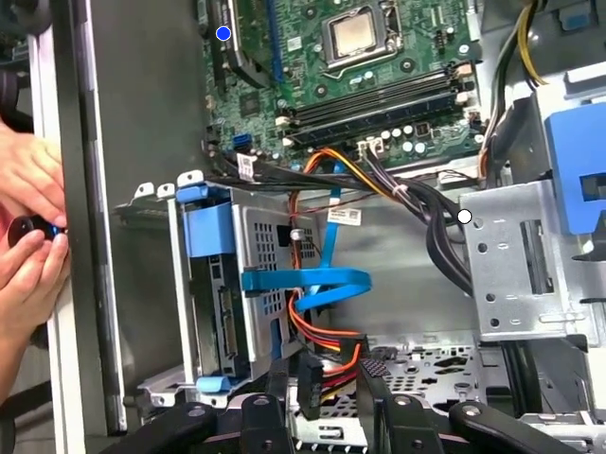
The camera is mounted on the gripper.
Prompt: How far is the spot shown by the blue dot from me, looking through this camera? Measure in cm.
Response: About 30 centimeters from the camera.

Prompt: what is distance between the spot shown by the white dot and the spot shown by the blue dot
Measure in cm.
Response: That's roughly 24 centimeters.

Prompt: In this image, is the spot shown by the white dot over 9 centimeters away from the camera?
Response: Yes.

